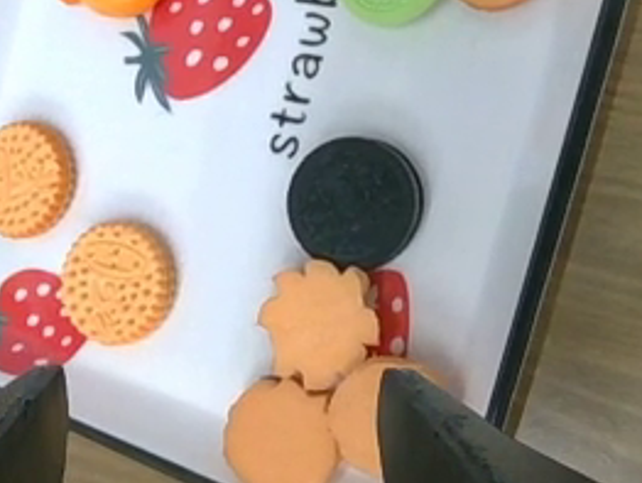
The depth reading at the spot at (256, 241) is 13.9 inches.
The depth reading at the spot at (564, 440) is 12.2 inches.
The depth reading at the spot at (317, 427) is 12.8 inches.
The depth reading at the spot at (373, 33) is 13.4 inches.
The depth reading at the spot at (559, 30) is 12.3 inches.
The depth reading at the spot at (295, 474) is 12.7 inches.
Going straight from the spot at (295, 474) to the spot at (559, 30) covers 6.6 inches.
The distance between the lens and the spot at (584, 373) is 12.2 inches.
